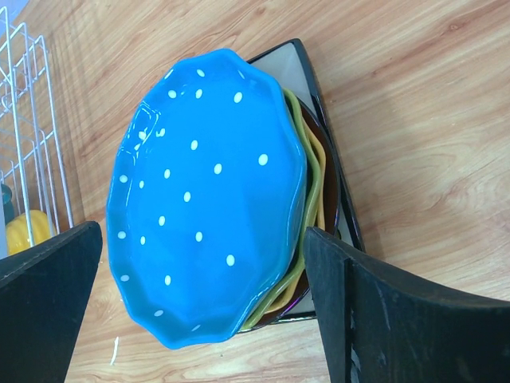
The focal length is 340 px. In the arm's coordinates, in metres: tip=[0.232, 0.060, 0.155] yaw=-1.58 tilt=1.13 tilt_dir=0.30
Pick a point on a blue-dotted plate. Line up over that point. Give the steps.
Blue-dotted plate: pixel (209, 185)
Spot straight below the gripper: (257, 234)
Gap right in the image ≈ -0.041 m
Gap up in the image ≈ 0.035 m
Image right, in the arm's axes = (cos(yaw), sin(yaw)) = (cos(-1.58), sin(-1.58)) = (-0.009, -1.000)
Image up, in the arm's axes = (-sin(yaw), cos(yaw)) = (1.000, -0.009)
Move = gap right × image right + gap up × image up = -0.041 × (-0.009, -1.000) + 0.035 × (1.000, -0.009) = (0.035, 0.041) m
Goal = tip + move = (0.232, 0.060) + (0.035, 0.041) = (0.267, 0.101) m
Length of the move = √(0.035² + 0.041²) = 0.054 m
Lined up before the move (within 0.02 m)? 0.054 ≥ 0.02, so no
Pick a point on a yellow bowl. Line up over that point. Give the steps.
Yellow bowl: pixel (17, 227)
Spot straight below the gripper: (257, 234)
Gap right in the image ≈ -0.342 m
Gap up in the image ≈ 0.018 m
Image right, in the arm's axes = (cos(yaw), sin(yaw)) = (cos(-1.58), sin(-1.58)) = (-0.009, -1.000)
Image up, in the arm's axes = (-sin(yaw), cos(yaw)) = (1.000, -0.009)
Move = gap right × image right + gap up × image up = -0.342 × (-0.009, -1.000) + 0.018 × (1.000, -0.009) = (0.021, 0.342) m
Goal = tip + move = (0.232, 0.060) + (0.021, 0.342) = (0.253, 0.402) m
Length of the move = √(0.021² + 0.342²) = 0.343 m
Lined up before the move (within 0.02 m)? 0.343 ≥ 0.02, so no
